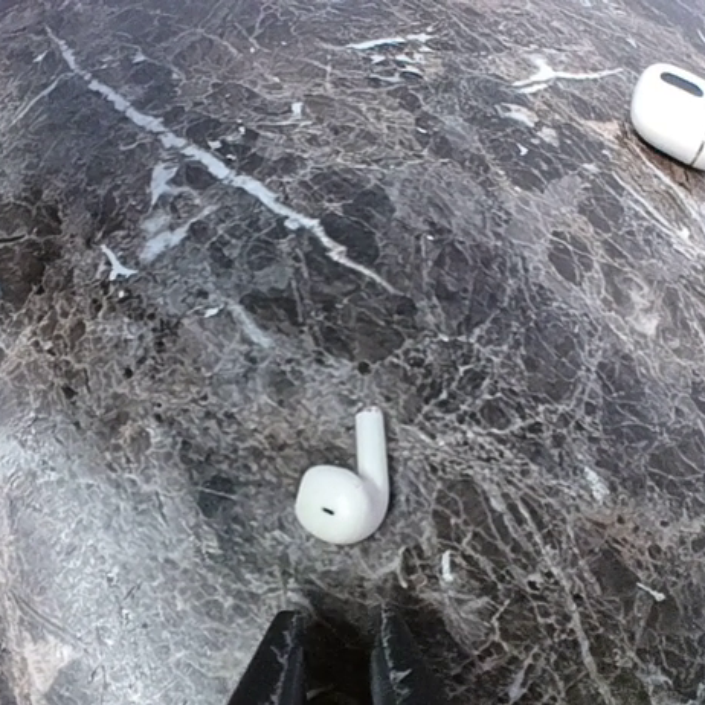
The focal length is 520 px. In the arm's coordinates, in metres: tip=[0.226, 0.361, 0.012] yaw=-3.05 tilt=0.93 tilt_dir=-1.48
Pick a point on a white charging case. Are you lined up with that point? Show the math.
White charging case: pixel (682, 115)
Where the gripper would land, going straight down: (337, 632)
Gap right in the image ≈ 0.127 m
Gap up in the image ≈ 0.150 m
Image right, in the arm's axes = (cos(yaw), sin(yaw)) = (cos(-3.05), sin(-3.05)) = (-0.996, -0.091)
Image up, in the arm's axes = (-sin(yaw), cos(yaw)) = (0.091, -0.996)
Move = gap right · image right + gap up · image up = 0.127 · (-0.996, -0.091) + 0.150 · (0.091, -0.996) = (-0.113, -0.161) m
Target = tip + move = (0.226, 0.361) + (-0.113, -0.161) = (0.113, 0.200) m
Length of the move = √((-0.113)² + (-0.161)²) = 0.197 m
Lined up (within 0.02 m)? 0.197 ≥ 0.02, so no
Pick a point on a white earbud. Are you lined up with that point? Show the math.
White earbud: pixel (341, 504)
Where the gripper would land, going straight down: (337, 632)
Gap right in the image ≈ 0.001 m
Gap up in the image ≈ 0.026 m
Image right, in the arm's axes = (cos(yaw), sin(yaw)) = (cos(-3.05), sin(-3.05)) = (-0.996, -0.091)
Image up, in the arm's axes = (-sin(yaw), cos(yaw)) = (0.091, -0.996)
Move = gap right · image right + gap up · image up = 0.001 · (-0.996, -0.091) + 0.026 · (0.091, -0.996) = (0.001, -0.026) m
Target = tip + move = (0.226, 0.361) + (0.001, -0.026) = (0.227, 0.335) m
Length of the move = √(0.001² + (-0.026)²) = 0.026 m
Lined up (within 0.02 m)? 0.026 ≥ 0.02, so no
